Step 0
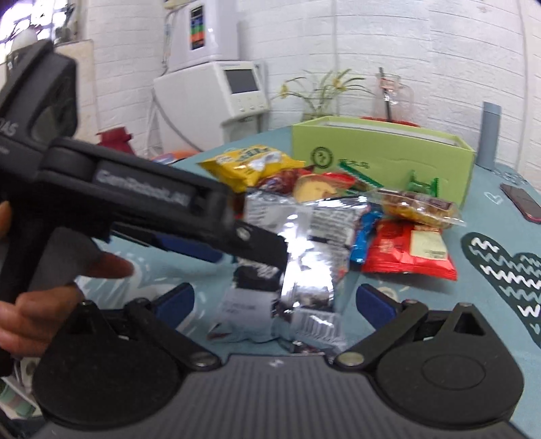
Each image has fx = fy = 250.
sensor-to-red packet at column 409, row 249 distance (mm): 198
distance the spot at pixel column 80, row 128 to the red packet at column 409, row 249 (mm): 1148
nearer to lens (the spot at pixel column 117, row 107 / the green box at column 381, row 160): green box at column 381, row 160
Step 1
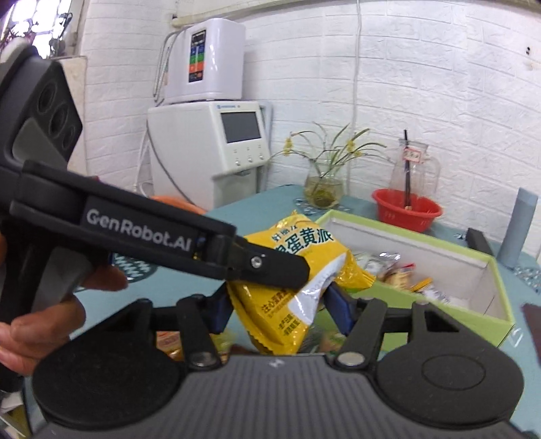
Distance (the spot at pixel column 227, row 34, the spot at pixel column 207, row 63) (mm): 118
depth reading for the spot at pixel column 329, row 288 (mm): 119
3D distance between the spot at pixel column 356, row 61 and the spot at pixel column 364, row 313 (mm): 751
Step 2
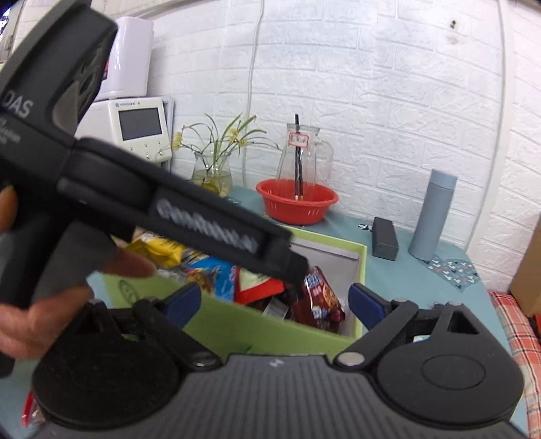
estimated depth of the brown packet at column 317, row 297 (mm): 215
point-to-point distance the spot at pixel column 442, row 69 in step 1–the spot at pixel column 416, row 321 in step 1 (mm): 711
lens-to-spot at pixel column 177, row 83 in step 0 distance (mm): 818
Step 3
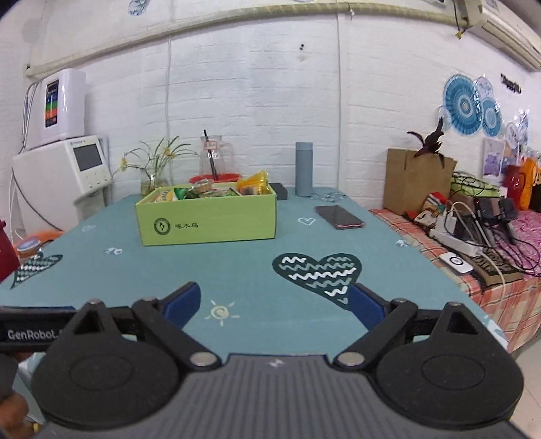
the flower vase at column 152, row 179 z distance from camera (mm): 804
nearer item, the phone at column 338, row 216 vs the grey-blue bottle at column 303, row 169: phone
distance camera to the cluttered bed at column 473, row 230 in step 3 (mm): 610
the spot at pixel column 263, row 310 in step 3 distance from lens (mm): 307
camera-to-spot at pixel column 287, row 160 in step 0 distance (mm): 316
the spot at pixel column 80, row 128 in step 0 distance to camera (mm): 736
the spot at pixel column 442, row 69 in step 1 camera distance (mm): 468
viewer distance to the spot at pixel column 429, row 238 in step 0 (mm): 200
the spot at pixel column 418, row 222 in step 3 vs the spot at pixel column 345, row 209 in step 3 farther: spot at pixel column 418, row 222 in step 3
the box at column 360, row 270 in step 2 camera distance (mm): 251
